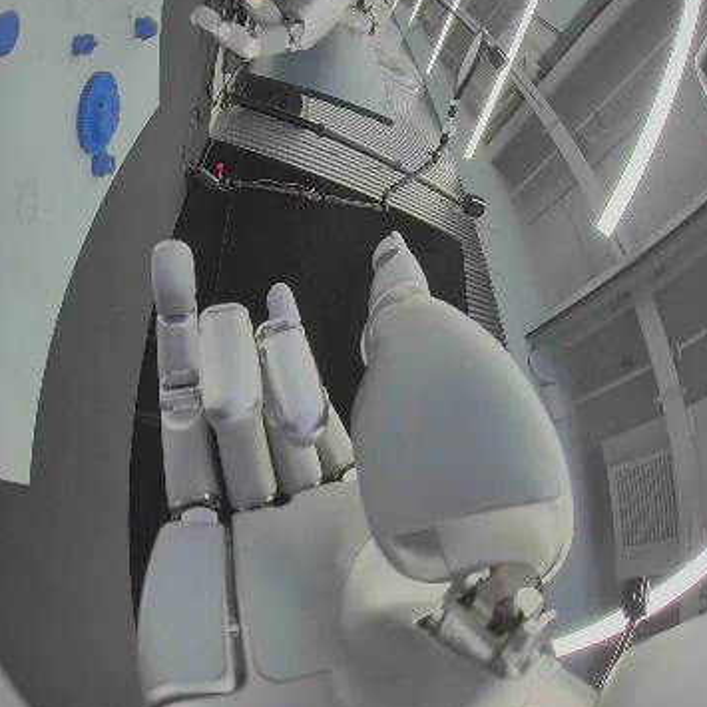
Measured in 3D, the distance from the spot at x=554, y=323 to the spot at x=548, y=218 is 1.07 m.
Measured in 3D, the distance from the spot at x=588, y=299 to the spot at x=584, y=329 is 0.31 m.
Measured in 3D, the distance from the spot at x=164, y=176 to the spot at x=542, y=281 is 3.06 m.
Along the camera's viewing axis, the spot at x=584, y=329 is 1.86 m out.
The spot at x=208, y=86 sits 0.47 m from the camera.
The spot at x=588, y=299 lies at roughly 1.66 m from the camera.
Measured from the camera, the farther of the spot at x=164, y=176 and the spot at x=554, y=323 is the spot at x=554, y=323.
